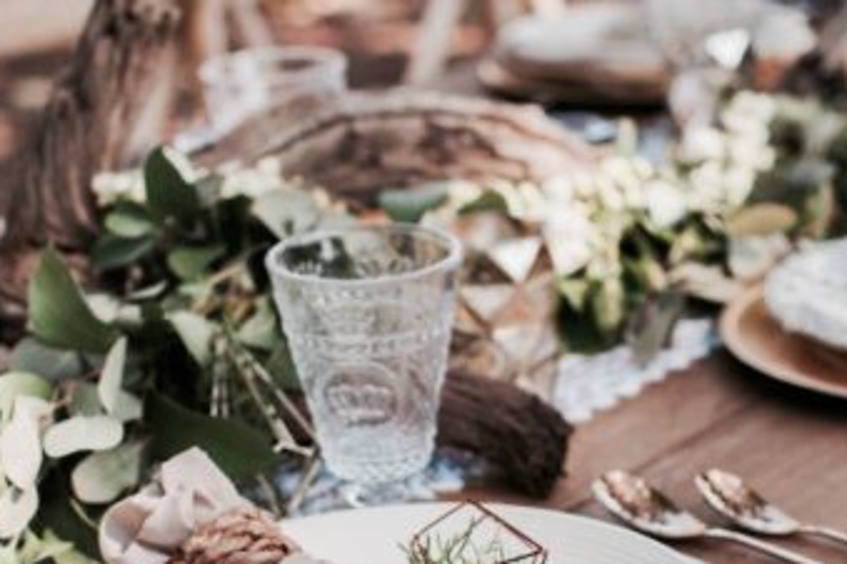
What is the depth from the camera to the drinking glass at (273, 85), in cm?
162.6
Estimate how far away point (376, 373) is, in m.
1.03
